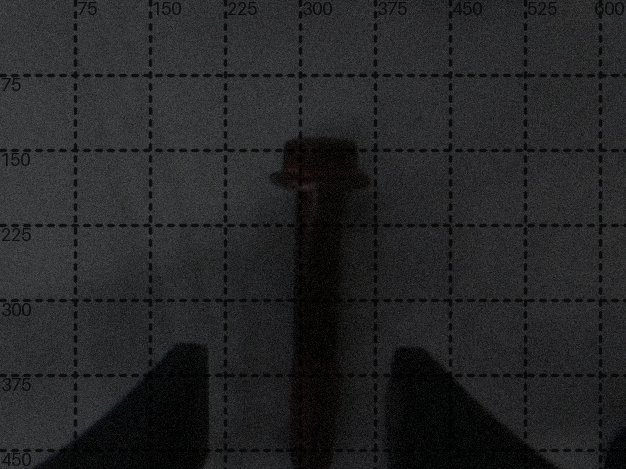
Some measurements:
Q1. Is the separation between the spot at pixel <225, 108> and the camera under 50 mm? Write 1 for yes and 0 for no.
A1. 0

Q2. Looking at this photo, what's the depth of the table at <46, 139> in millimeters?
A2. Approx. 124 mm.

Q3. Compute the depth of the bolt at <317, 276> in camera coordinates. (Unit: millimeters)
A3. Approx. 127 mm.

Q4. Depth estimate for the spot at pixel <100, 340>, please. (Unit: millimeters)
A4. Approx. 131 mm.

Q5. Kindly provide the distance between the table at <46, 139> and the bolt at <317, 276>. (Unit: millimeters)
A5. Approx. 62 mm.

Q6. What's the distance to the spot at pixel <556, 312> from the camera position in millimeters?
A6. Approx. 140 mm.

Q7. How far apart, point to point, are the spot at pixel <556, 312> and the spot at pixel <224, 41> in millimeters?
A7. Approx. 93 mm.

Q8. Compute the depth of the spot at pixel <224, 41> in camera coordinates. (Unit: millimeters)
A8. Approx. 124 mm.

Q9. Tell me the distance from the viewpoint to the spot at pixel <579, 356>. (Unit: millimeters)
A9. Approx. 142 mm.

